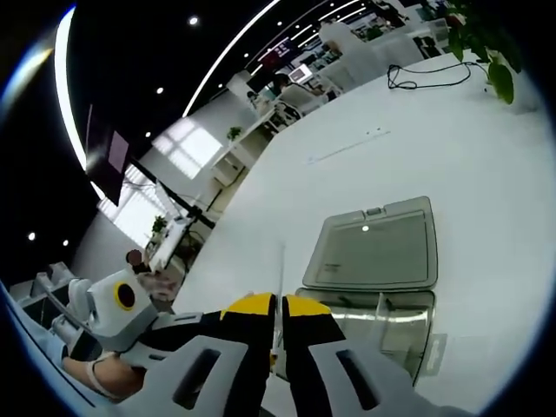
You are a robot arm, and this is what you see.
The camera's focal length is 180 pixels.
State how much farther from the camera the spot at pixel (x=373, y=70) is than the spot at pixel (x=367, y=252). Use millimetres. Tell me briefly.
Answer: 458 mm.
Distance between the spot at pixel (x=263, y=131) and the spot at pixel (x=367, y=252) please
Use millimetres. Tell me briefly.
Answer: Close to 4182 mm.
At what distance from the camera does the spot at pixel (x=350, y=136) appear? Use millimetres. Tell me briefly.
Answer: Estimated at 460 mm.
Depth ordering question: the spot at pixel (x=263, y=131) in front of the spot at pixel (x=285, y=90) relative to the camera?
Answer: Nope
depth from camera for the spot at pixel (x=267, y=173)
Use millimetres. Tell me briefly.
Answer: Depth: 757 mm.
